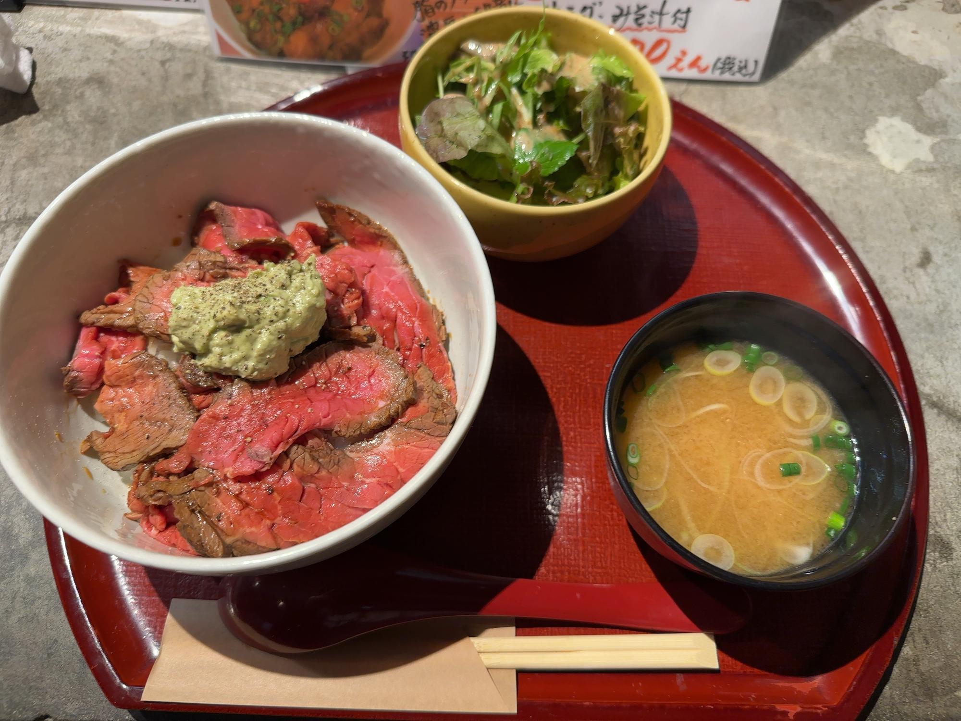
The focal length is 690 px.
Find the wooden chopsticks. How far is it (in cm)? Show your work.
Location: (599, 652)
Edge pixels: (478, 652), (715, 651)
Size in the image = √((715 − 478)² + (652 − 651)²) = 237 px
Physical size ≈ 8.6 cm
Depth = focal length × physical size ÷ size in the image = 690 × 8.6 ÷ 237 = 25.0 cm
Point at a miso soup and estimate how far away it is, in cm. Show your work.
Location: (737, 454)
Edge pixels: (635, 374), (848, 539)
Size in the image = √((848 − 635)² + (539 − 374)²) = 269 px
Physical size ≈ 10.6 cm
Depth = focal length × physical size ÷ size in the image = 690 × 10.6 ÷ 269 = 27.2 cm
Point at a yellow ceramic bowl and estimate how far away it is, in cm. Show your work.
Location: (524, 218)
Edge pixels: (471, 16), (594, 243)
Size in the image = √((594 − 471)² + (243 − 16)²) = 258 px
Physical size ≈ 10.9 cm
Depth = focal length × physical size ÷ size in the image = 690 × 10.9 ÷ 258 = 29.2 cm
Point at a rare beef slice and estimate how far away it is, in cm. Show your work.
Location: (297, 407)
Edge pixels: (162, 465), (402, 369)
Size in the image = √((402 − 162)² + (465 − 369)²) = 258 px
Physical size ≈ 9.4 cm
Depth = focal length × physical size ÷ size in the image = 690 × 9.4 ÷ 258 = 25.1 cm
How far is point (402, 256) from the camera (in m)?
0.288
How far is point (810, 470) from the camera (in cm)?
27.0
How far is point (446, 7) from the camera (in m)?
0.361
